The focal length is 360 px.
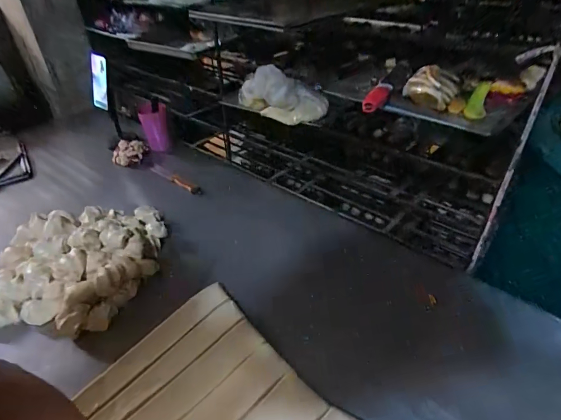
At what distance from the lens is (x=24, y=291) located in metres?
0.671

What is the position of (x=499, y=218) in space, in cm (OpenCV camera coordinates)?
(40.4, 1.6, 66.0)

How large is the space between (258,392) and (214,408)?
2.68 inches

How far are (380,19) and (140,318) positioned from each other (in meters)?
1.105

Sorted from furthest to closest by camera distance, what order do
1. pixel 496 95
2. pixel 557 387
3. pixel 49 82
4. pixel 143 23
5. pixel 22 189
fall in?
pixel 49 82 > pixel 143 23 > pixel 22 189 > pixel 496 95 > pixel 557 387

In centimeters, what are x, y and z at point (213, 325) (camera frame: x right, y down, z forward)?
(-11.7, 20.2, 62.4)

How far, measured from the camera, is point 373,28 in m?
1.193

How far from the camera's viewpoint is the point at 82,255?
0.705m

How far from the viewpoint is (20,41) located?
137.2 centimetres

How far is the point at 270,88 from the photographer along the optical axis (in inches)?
31.90

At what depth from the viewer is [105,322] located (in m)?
0.647

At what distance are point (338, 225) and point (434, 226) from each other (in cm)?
29.6

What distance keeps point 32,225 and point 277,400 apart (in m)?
0.660

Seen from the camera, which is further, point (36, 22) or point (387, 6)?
point (36, 22)

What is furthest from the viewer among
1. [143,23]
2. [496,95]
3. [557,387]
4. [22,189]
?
[143,23]

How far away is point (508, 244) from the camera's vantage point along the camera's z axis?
26.32 inches

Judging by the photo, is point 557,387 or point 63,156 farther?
point 63,156

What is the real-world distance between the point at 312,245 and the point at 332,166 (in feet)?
0.772

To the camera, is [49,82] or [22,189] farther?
[49,82]

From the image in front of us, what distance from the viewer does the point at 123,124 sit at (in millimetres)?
1478

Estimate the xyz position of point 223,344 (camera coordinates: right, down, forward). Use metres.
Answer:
(-0.096, 0.227, 0.598)

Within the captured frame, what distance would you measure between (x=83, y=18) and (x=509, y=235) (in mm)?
1430

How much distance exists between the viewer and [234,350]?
0.591 m
